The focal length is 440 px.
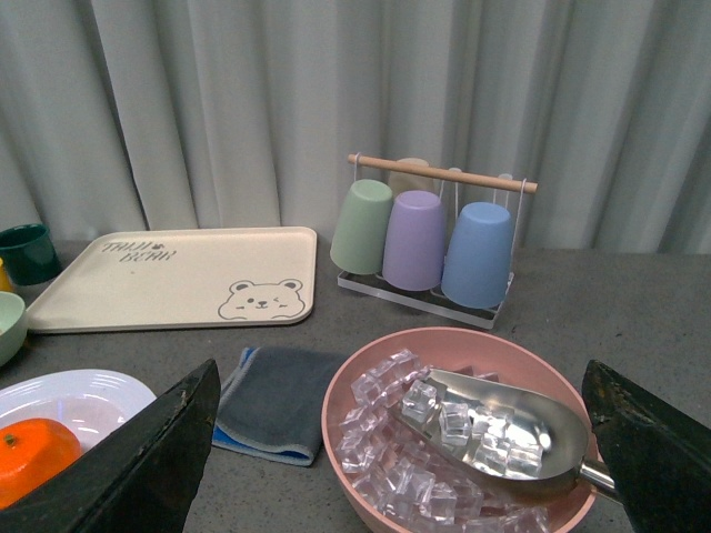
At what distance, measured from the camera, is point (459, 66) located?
25.05 inches

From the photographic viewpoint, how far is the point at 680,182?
2.253 ft

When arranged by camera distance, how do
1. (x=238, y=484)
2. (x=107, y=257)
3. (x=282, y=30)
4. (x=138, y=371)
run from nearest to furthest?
(x=238, y=484)
(x=138, y=371)
(x=282, y=30)
(x=107, y=257)

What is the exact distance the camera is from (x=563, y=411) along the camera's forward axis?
313mm

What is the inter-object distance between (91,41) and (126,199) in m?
0.238

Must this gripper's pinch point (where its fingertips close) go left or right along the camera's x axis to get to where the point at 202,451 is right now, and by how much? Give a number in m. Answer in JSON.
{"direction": "left", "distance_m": 0.039}

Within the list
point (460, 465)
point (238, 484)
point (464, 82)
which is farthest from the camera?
point (464, 82)

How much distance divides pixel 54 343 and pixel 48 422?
0.212m

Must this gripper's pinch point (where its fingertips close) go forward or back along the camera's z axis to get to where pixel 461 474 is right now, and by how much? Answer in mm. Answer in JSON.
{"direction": "forward", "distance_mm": 212}

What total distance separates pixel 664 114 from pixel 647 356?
0.385 meters

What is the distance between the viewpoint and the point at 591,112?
0.662 m

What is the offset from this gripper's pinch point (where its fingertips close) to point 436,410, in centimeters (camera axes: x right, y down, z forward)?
(5.6, 8.8, 25.2)

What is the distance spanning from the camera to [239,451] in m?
0.410

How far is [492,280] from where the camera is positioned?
0.502 m

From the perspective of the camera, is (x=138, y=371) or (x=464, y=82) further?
(x=464, y=82)

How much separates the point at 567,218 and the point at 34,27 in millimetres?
844

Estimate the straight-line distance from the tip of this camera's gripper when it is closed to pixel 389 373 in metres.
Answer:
0.292

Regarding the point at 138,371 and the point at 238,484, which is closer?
the point at 238,484

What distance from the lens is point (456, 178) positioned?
56.6 cm

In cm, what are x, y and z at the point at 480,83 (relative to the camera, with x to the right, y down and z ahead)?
(19.0, -28.9, 67.4)

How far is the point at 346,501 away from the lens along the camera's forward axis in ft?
1.211

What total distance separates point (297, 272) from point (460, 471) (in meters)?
0.427

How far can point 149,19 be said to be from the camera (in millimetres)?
600

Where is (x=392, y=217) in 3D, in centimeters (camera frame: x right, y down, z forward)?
(4.4, -6.6, 53.1)

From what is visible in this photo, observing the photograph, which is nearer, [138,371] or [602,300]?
[138,371]

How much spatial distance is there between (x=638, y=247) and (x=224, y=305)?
0.686m

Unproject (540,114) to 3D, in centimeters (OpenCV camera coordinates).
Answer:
(28.6, -24.4, 68.2)
